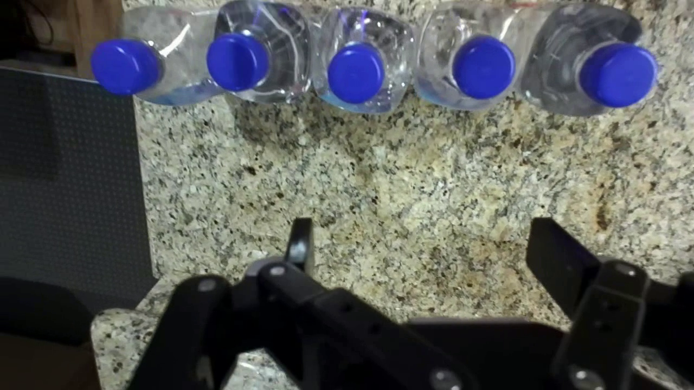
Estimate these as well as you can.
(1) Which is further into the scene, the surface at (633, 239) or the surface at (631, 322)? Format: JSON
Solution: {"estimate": "surface at (633, 239)"}
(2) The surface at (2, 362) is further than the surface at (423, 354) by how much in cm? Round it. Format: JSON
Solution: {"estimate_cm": 155}
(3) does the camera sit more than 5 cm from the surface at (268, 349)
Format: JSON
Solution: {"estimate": true}
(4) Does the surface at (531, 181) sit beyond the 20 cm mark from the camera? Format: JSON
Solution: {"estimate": true}
